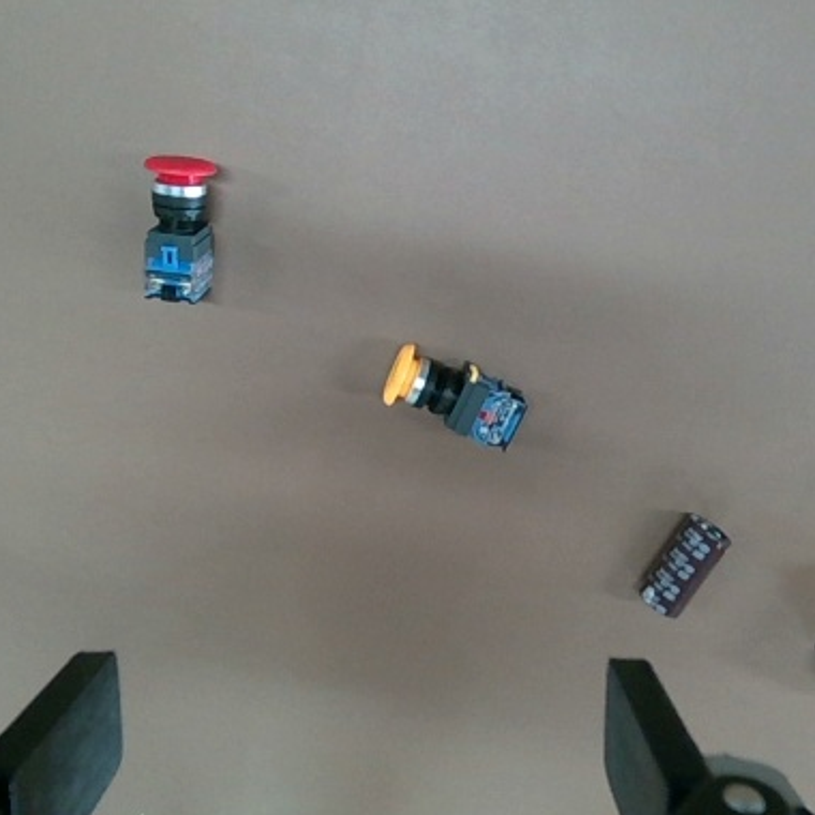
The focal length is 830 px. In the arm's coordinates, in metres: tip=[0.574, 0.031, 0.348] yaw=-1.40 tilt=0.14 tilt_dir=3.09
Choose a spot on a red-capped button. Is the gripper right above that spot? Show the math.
Red-capped button: pixel (179, 170)
Where the gripper would land: (418, 330)
Gap right in the picture: about -0.127 m
Gap up in the picture: about 0.096 m
Picture right, in the arm's axes = (cos(yaw), sin(yaw)) = (cos(-1.40), sin(-1.40)) = (0.170, -0.985)
Picture up, in the arm's axes = (-sin(yaw), cos(yaw)) = (0.985, 0.170)
Move = gap right * picture right + gap up * picture up = -0.127 * (0.170, -0.985) + 0.096 * (0.985, 0.170) = (0.073, 0.141) m
Target = tip + move = (0.574, 0.031) + (0.073, 0.141) = (0.647, 0.172) m
Length of the move = sqrt(0.073^2 + 0.141^2) = 0.159 m
Lined up (within 0.02 m)? 0.159 >= 0.02, so no
